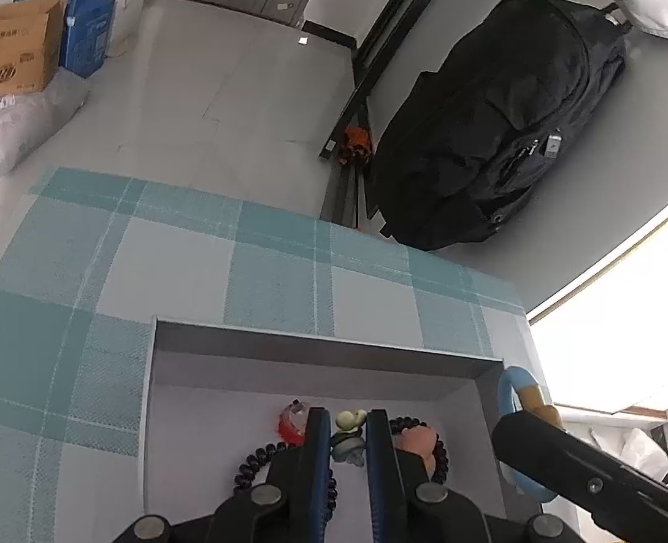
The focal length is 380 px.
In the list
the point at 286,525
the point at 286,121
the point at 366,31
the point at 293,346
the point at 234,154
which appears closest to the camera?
the point at 286,525

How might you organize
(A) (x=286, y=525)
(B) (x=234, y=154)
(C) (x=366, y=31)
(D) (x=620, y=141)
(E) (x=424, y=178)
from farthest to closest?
(C) (x=366, y=31)
(B) (x=234, y=154)
(E) (x=424, y=178)
(D) (x=620, y=141)
(A) (x=286, y=525)

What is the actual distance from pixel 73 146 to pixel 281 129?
2.091 feet

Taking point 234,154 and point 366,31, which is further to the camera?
point 366,31

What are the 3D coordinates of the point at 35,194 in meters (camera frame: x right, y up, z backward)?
(-0.198, 0.061, -0.191)

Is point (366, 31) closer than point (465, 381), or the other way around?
point (465, 381)

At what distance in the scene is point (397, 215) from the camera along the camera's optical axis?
1.837 ft

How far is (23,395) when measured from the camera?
12.7 centimetres

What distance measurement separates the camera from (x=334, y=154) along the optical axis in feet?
3.65

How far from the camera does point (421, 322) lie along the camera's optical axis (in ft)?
0.90

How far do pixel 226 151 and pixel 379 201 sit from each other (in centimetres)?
56.7

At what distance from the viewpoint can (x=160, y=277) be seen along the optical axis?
0.666ft

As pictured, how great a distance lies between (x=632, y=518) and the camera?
5.9cm

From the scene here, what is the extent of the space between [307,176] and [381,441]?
1014 mm

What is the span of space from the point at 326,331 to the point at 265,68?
1.52 meters

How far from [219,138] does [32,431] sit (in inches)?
39.73

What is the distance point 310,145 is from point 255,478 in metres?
1.13

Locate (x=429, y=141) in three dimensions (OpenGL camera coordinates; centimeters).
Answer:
(12.6, 17.9, -48.0)

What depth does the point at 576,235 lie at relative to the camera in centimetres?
39.9

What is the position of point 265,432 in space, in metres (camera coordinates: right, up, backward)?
(-0.034, -0.078, -0.173)

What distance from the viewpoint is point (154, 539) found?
0.06 metres

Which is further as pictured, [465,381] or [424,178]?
[424,178]

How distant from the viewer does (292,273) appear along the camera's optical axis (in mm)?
248
